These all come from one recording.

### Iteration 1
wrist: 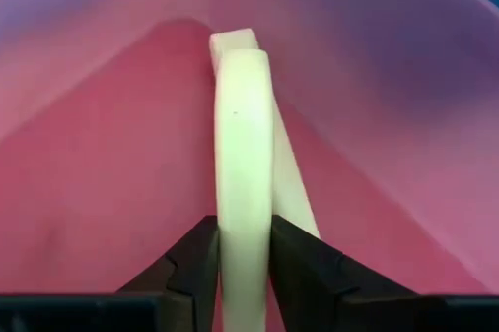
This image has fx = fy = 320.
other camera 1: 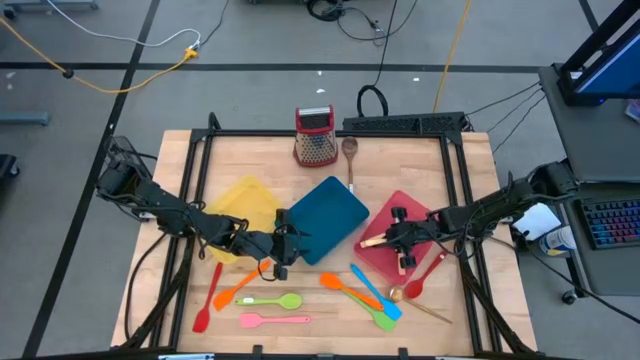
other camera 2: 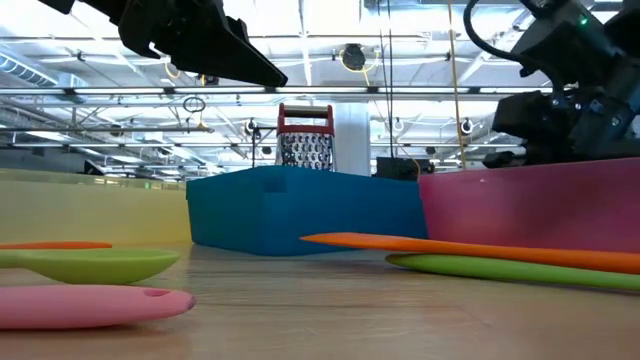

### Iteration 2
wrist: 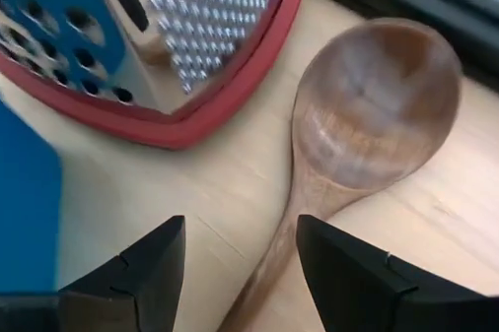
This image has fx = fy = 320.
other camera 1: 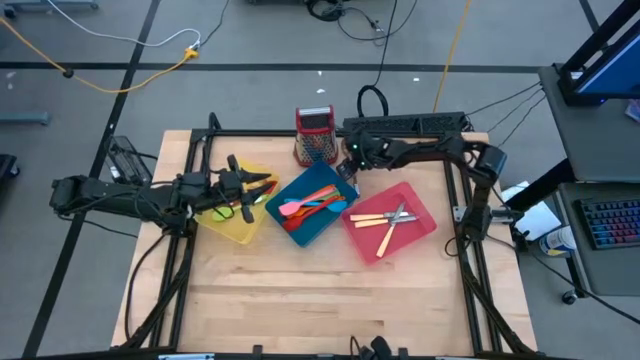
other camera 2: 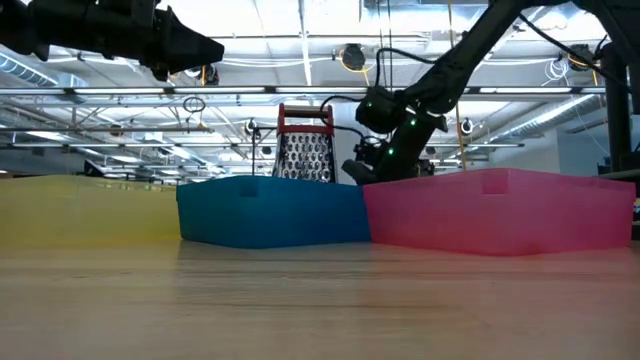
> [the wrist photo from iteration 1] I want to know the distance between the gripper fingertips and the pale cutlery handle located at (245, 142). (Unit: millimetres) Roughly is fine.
Around 31 mm.
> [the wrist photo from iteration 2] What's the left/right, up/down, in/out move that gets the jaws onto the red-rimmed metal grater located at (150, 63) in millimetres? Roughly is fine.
28 mm to the left, 53 mm up, 1 mm forward.
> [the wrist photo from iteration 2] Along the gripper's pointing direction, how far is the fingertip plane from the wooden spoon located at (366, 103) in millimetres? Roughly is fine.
Around 39 mm.
